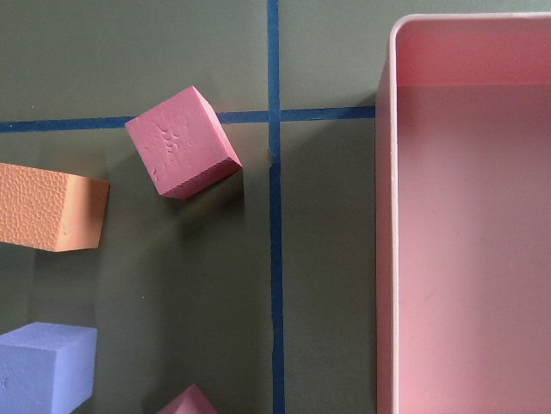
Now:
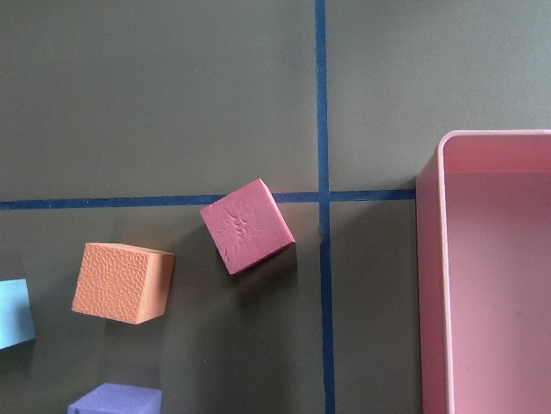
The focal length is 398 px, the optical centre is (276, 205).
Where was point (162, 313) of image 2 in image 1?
[95, 246]
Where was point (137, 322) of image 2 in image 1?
[56, 249]
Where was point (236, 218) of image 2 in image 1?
[166, 132]
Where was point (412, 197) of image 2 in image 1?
[372, 116]
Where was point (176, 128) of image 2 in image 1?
[108, 40]
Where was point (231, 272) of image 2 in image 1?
[160, 192]
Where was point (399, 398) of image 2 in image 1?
[352, 332]
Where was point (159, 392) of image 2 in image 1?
[93, 330]
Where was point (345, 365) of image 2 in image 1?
[295, 298]
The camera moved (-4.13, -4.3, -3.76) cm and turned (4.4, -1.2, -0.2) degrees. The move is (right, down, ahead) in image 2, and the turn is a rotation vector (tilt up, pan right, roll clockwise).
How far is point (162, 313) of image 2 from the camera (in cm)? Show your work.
Same point in image 1: (95, 246)
Lens distortion: small
Without the rotation = (95, 246) rotated by (-4.4, 1.2, 0.2) degrees = (103, 276)
Shift in x = 103 - 162 = -59 px
Pixels from centre = 103 - 276 = -173 px
Depth = (focal length · move right - pixels from centre · move ahead) / shift = (398 · (-4.13) - (-173) · (-3.76)) / (-59) = (-1643.74 - 650.48) / (-59) = -2294.22 / (-59) = 38.9 cm
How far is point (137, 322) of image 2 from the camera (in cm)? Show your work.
Same point in image 1: (56, 249)
Lens distortion: small
Without the rotation = (56, 249) rotated by (-4.4, 1.2, 0.2) degrees = (64, 279)
Shift in x = 64 - 137 = -73 px
Pixels from centre = 64 - 276 = -212 px
Depth = (focal length · move right - pixels from centre · move ahead) / shift = (398 · (-4.13) - (-212) · (-3.76)) / (-73) = (-1643.74 - 797.12) / (-73) = -2440.86 / (-73) = 33.4 cm
